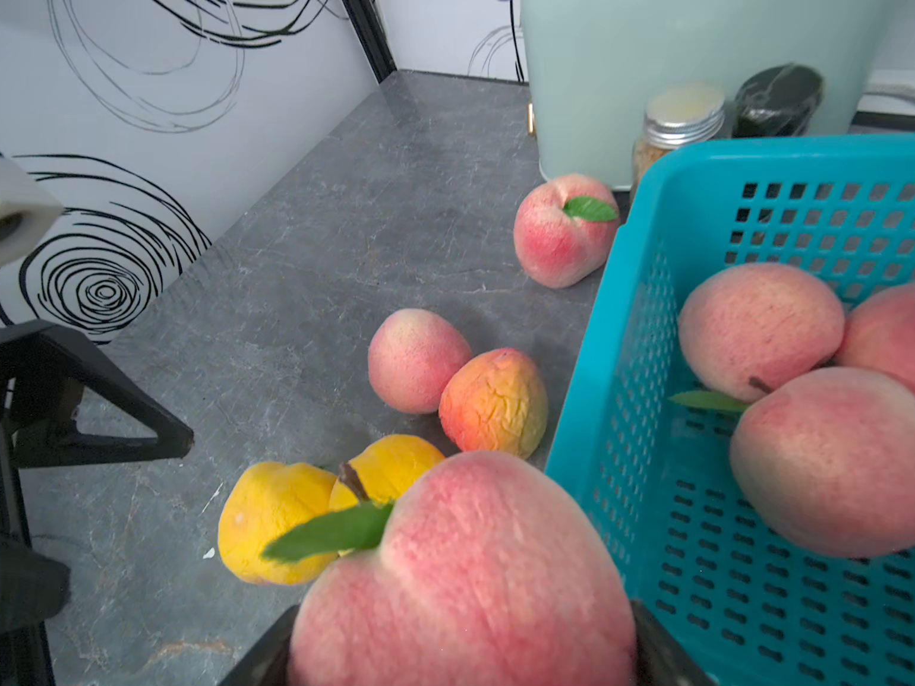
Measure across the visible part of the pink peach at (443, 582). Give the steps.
Physical span ≈ 6.1 cm
Opposite edges: (315, 582), (620, 582)
Span in pixels = 620 − 315 = 305 px
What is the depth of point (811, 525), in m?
0.165
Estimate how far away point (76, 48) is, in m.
0.449
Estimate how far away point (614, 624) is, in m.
0.075
